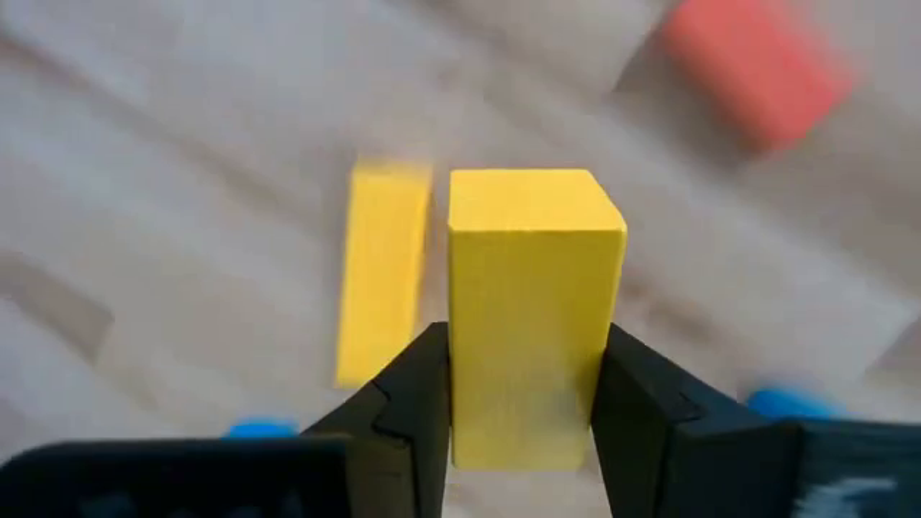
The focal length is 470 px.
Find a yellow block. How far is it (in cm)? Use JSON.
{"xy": [536, 222], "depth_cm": 7.6}
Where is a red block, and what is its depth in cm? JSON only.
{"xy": [737, 41], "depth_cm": 15.4}
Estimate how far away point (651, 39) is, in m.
0.171
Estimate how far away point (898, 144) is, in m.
0.167
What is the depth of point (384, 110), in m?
0.189
